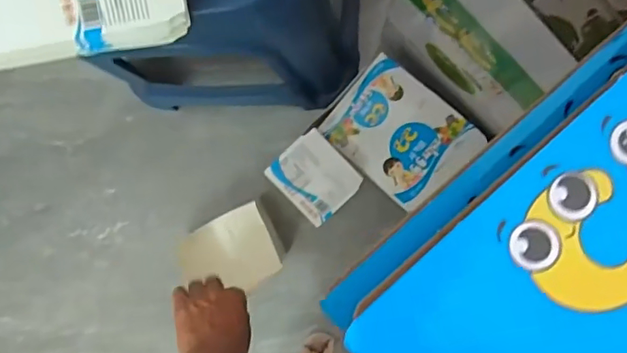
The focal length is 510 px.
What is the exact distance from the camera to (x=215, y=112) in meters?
0.812

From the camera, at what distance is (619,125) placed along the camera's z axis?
0.596ft

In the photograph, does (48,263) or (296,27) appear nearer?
(296,27)

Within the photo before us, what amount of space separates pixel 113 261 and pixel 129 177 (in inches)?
5.65

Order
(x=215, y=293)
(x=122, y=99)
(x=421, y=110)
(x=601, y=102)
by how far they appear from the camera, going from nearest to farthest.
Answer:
(x=601, y=102)
(x=215, y=293)
(x=421, y=110)
(x=122, y=99)

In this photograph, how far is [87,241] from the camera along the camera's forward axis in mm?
857

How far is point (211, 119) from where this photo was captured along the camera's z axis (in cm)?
81.2

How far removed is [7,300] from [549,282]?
959 millimetres

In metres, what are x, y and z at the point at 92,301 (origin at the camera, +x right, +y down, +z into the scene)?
(-0.374, 0.212, 0.864)

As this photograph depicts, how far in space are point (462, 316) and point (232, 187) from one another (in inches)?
26.52

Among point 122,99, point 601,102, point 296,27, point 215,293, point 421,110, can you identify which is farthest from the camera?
point 122,99

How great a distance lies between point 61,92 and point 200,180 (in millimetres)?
270

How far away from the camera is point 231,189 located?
843 mm

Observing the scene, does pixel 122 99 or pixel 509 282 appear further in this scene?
pixel 122 99

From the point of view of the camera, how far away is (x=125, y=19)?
360 millimetres

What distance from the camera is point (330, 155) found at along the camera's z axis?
0.675m

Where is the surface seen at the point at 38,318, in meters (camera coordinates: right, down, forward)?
(-0.475, 0.245, 0.883)

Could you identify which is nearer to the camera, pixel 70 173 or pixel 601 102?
pixel 601 102

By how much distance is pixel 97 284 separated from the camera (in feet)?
2.814

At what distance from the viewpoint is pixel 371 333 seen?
0.631 ft

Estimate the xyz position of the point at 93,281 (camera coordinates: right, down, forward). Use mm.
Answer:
(-370, 176, 858)

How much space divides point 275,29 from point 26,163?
61.3cm

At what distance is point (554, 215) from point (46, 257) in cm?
88.1
